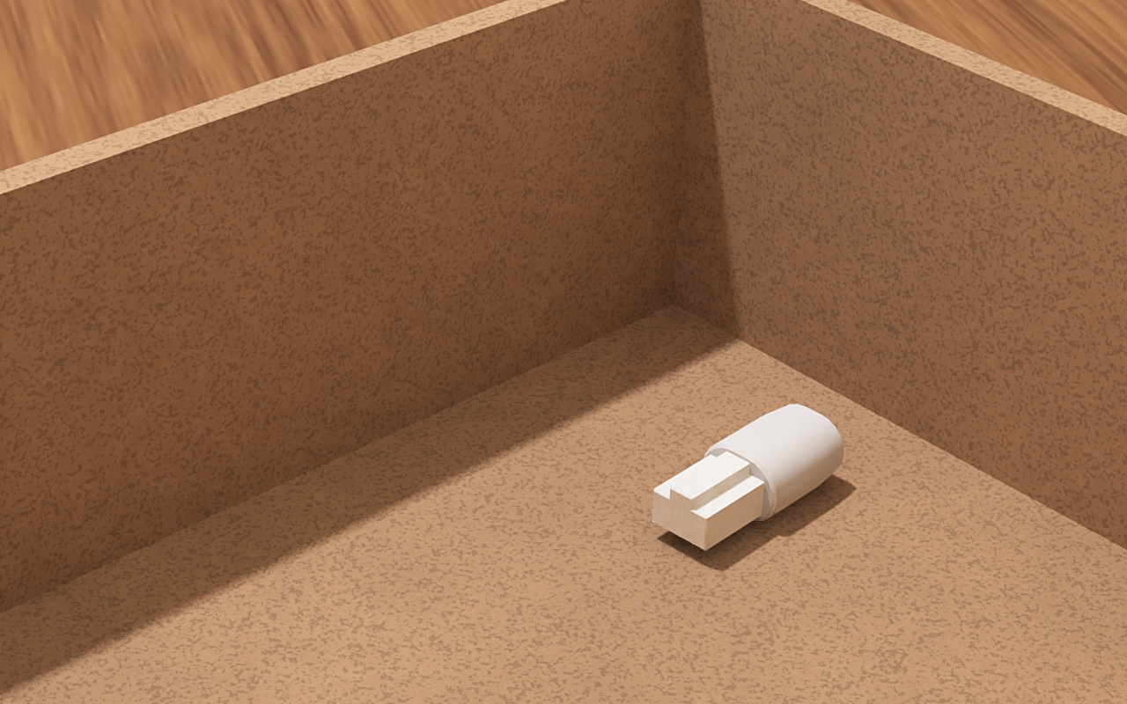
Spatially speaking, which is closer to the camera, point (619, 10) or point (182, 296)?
point (182, 296)

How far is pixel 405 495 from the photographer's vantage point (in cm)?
42.1

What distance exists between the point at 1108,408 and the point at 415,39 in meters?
0.13

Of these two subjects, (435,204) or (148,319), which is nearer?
(148,319)

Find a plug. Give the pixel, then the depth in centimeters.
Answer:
(749, 475), 41.2 centimeters

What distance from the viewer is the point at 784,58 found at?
0.43 meters

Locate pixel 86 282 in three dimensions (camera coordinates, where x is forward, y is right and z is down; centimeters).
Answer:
(37.5, -7.2, -1.0)

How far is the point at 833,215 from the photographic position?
1.438 feet

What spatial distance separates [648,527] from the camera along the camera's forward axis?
415 millimetres

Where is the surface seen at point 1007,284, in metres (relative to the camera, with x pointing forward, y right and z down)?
(0.413, 0.074, -0.011)

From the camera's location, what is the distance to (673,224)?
1.539ft

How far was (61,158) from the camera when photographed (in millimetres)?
367

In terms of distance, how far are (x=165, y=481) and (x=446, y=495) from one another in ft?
0.16

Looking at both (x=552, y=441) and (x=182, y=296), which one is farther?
(x=552, y=441)

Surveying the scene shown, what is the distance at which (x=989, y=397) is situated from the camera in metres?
0.42

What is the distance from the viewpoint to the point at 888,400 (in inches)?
17.47

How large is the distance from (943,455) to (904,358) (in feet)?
0.06

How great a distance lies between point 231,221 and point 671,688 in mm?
100
